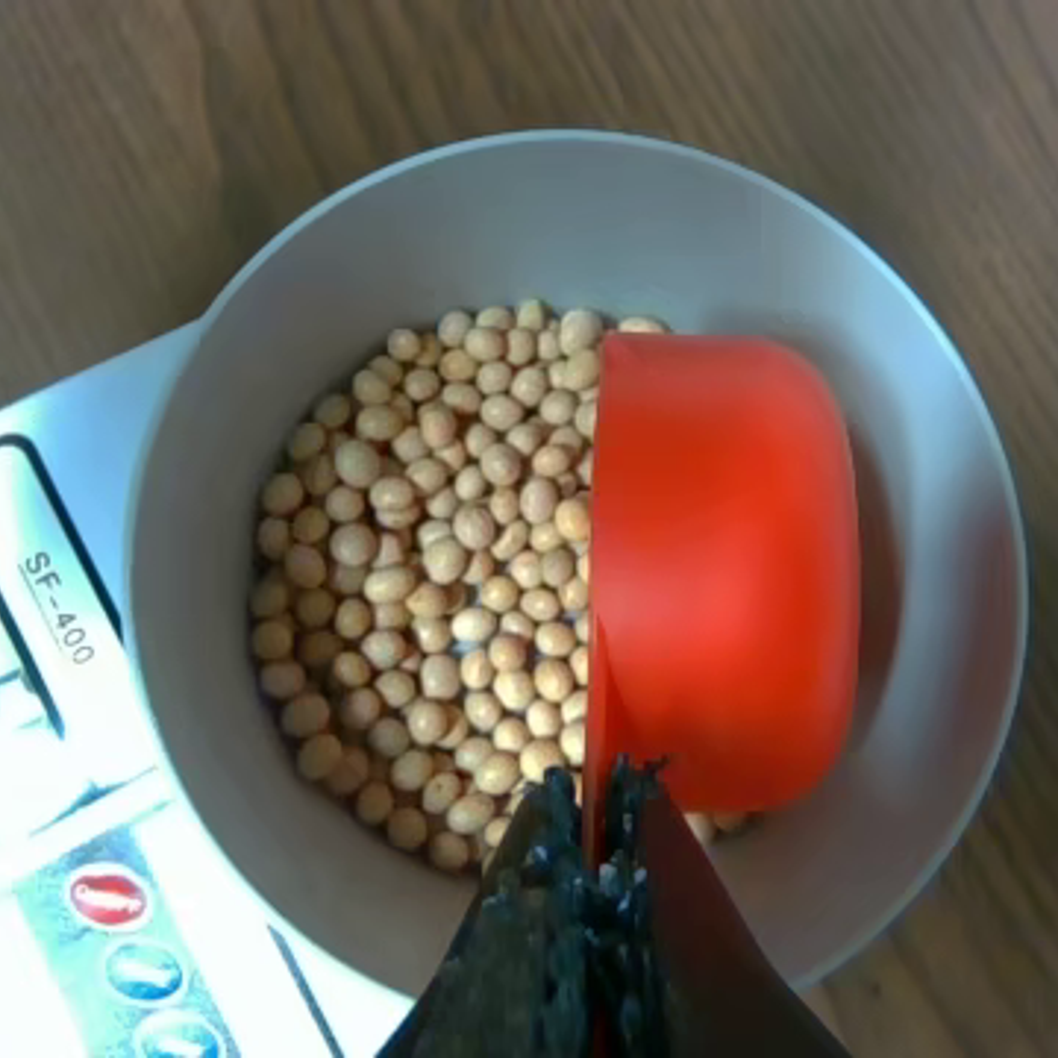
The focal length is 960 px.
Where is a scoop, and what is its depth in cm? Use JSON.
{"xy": [724, 495], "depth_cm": 10.6}
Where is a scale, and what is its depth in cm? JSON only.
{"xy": [83, 938], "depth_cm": 16.8}
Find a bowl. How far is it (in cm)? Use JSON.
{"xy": [612, 221], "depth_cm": 14.8}
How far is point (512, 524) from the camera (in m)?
0.159
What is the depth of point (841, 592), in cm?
10.9
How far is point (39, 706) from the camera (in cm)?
17.1
